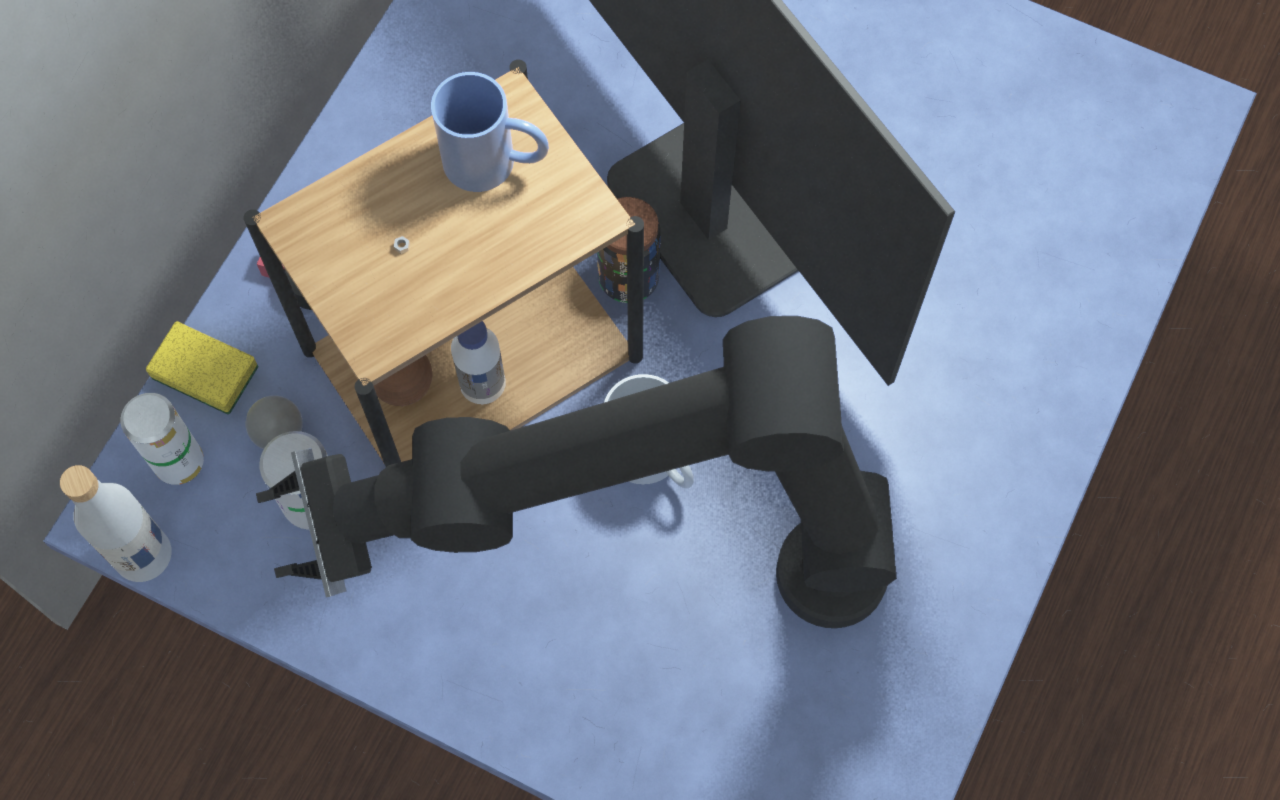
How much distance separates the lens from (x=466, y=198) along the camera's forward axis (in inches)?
64.41

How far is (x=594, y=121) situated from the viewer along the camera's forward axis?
202.2 centimetres

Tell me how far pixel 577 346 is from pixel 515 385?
0.259 ft

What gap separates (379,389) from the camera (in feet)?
6.030

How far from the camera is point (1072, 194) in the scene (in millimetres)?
1989

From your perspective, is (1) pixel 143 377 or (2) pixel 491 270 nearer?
(2) pixel 491 270

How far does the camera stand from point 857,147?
1530 mm

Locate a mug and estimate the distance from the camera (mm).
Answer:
(475, 114), 1632 mm

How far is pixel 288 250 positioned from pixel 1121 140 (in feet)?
3.152

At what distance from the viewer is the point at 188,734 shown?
2.493m

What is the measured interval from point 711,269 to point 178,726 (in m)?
1.089

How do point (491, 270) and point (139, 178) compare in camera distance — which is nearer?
point (491, 270)

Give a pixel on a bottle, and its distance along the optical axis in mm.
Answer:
(116, 525), 1686 mm

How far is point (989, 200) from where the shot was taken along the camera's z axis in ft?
6.516

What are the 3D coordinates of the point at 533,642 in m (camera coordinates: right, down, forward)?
(-0.107, 0.244, 1.802)

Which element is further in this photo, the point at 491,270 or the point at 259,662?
the point at 259,662

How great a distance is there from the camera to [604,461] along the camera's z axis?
1412 mm

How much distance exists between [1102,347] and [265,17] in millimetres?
1134

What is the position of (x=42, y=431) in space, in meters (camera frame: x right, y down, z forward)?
(-0.741, 0.039, 2.218)
